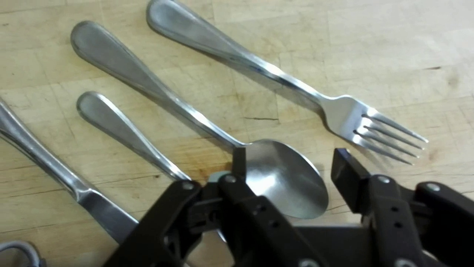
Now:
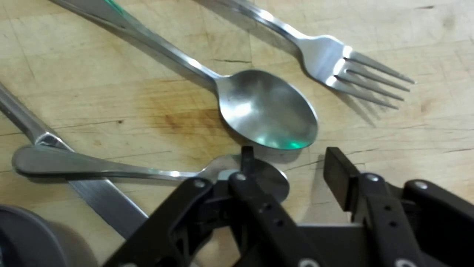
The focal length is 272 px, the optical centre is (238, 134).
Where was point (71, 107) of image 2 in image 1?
[110, 164]
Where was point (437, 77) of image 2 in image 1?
[443, 129]
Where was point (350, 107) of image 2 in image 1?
[367, 157]
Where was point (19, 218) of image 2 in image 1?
out of view
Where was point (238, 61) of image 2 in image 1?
[266, 119]
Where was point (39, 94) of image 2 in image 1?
[79, 153]
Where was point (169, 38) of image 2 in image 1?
[201, 99]
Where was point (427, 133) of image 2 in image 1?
[434, 178]
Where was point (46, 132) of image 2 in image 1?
[88, 187]
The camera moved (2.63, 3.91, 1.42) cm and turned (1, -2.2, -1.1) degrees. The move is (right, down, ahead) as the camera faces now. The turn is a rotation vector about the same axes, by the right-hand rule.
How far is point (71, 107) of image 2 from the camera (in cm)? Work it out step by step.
In image 1: (110, 164)
Lens distortion: small
With the camera's turn undone = (110, 164) rotated by (-1, 2.2, 1.1) degrees = (122, 166)
Shift in y = 166 - 107 = 59 px
Pixels from centre = 166 - 134 = 32 px
Depth = (focal length · move down - pixels from centre · move ahead) / shift = (272 · 3.91 - 32 · 1.42) / 59 = (1063.52 - 45.44) / 59 = 1018.08 / 59 = 17.3 cm
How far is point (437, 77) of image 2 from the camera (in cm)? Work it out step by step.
In image 1: (443, 129)
Lens distortion: small
With the camera's turn undone = (443, 129) rotated by (-1, 2.2, 1.1) degrees = (460, 138)
Shift in y = 138 - 77 = 61 px
Pixels from centre = 138 - 134 = 4 px
Depth = (focal length · move down - pixels from centre · move ahead) / shift = (272 · 3.91 - 4 · 1.42) / 61 = (1063.52 - 5.68) / 61 = 1057.84 / 61 = 17.3 cm
